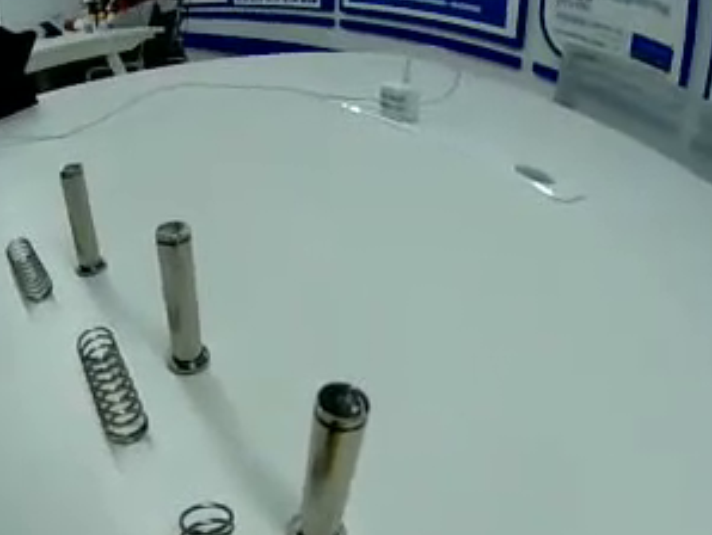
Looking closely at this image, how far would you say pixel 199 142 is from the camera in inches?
16.67

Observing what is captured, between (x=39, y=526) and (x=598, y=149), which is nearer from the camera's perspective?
(x=39, y=526)

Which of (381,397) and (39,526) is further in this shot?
(381,397)

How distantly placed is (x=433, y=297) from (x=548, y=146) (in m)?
0.424

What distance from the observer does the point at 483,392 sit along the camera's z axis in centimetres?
19.4

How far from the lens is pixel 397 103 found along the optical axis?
52.3 cm

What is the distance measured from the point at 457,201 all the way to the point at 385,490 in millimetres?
251

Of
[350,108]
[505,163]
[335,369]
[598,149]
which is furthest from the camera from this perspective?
[598,149]

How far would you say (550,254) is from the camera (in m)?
0.314

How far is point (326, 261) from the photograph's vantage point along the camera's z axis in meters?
0.261

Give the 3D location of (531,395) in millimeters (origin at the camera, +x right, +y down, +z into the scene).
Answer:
(75, 48, 197)

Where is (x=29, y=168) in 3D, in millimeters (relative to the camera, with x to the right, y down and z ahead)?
(-273, -104, 371)

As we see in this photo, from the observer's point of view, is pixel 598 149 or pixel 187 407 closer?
pixel 187 407

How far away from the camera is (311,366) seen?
0.629 ft

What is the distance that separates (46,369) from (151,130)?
0.349 metres

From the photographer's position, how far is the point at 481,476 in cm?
15.8

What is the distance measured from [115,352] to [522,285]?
0.210 m

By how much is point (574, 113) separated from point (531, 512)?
94.5 centimetres

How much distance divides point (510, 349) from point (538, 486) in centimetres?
7.3

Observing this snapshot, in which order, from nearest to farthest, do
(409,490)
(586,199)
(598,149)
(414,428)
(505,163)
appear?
(409,490) → (414,428) → (586,199) → (505,163) → (598,149)

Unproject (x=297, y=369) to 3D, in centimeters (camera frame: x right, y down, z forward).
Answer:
(-2.2, 3.9, 19.0)

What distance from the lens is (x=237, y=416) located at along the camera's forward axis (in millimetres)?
164

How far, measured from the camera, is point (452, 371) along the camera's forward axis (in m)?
0.201
